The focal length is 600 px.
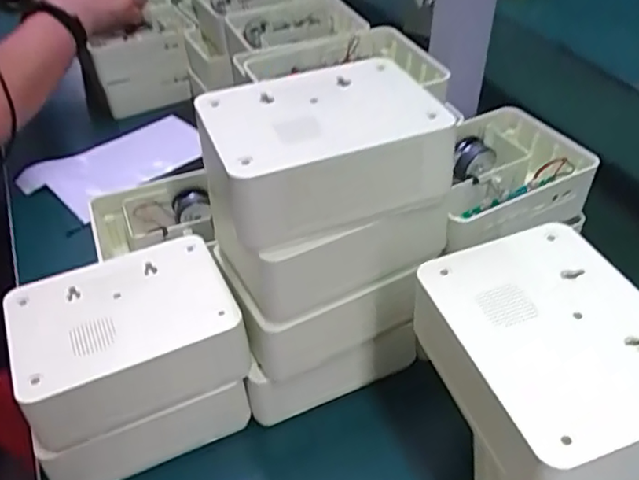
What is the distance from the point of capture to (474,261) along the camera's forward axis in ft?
1.136

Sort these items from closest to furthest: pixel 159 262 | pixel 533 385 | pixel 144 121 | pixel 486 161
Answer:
pixel 533 385
pixel 159 262
pixel 486 161
pixel 144 121

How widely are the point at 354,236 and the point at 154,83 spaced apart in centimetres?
54.0

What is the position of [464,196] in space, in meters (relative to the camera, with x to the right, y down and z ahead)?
(0.109, -0.033, 0.450)

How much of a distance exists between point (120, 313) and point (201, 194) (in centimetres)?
16.5

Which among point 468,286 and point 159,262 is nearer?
point 468,286

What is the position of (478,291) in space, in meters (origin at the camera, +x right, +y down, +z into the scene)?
(0.087, 0.028, 0.326)

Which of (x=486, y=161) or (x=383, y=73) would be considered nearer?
(x=383, y=73)

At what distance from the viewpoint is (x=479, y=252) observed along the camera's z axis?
0.353 m

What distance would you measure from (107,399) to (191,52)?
1.669 ft

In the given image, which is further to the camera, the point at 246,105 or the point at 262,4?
the point at 262,4

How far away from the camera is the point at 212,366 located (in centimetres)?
39.7

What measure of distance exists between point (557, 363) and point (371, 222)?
13.4 centimetres

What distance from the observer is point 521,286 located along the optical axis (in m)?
0.329

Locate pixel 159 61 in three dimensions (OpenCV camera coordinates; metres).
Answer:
(-0.201, -0.223, 0.760)

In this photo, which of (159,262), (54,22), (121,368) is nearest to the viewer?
(121,368)

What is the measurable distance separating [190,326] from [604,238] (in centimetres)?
54.1

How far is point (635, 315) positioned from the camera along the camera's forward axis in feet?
0.994

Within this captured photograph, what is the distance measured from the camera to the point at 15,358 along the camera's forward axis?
1.222 feet

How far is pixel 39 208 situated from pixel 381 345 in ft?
1.465

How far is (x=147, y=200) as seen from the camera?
529 millimetres

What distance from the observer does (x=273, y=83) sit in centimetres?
38.8

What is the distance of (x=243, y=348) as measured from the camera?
0.402 metres
